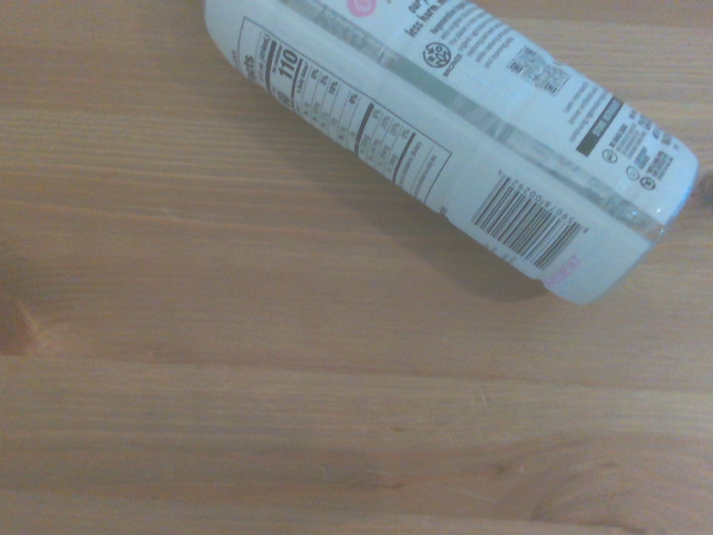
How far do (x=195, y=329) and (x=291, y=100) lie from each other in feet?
0.292

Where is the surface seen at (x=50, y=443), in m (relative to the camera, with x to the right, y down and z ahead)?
(-0.108, 0.060, 0.242)

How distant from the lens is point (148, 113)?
25.9 cm

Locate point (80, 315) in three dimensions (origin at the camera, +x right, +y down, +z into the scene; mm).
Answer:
(-100, 15, 248)

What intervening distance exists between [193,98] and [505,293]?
0.139 metres

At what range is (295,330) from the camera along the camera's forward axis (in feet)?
0.810

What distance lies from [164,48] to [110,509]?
0.172 meters

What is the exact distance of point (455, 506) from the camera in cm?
23.8

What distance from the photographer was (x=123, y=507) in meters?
0.238

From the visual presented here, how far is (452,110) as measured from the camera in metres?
0.205

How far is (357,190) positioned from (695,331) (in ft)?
0.438

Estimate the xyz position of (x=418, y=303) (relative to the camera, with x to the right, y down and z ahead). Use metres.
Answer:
(0.024, 0.010, 0.248)

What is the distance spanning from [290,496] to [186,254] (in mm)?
95

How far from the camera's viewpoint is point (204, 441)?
0.242m

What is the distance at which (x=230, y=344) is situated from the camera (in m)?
0.246

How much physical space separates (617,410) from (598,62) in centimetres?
13.1

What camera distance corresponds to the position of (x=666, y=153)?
203 mm

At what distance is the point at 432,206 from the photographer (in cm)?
23.0
